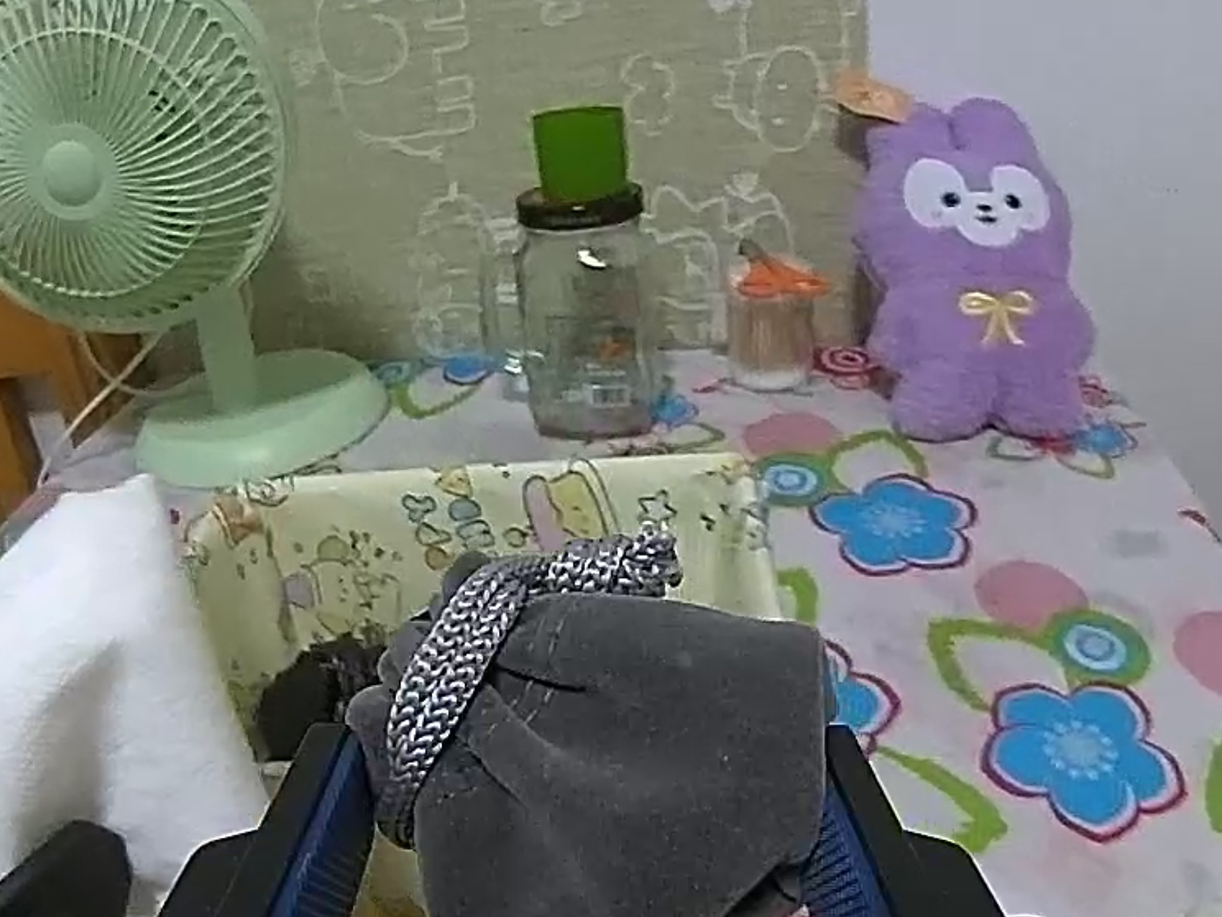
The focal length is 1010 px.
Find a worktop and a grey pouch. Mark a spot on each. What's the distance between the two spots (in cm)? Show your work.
Worktop: at (1081, 848), depth ~ 29.8 cm
Grey pouch: at (621, 783), depth ~ 10.0 cm
Offset across the image ~ 18.9 cm
Depth offset = 29.8 - 10.0 = 19.8 cm
Distance = sqrt(offset across the image**2 + depth offset**2) = sqrt(18.9**2 + 19.8**2) = 27.4 cm
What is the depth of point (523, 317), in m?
0.57
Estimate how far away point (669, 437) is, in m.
0.58
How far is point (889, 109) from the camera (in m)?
0.59
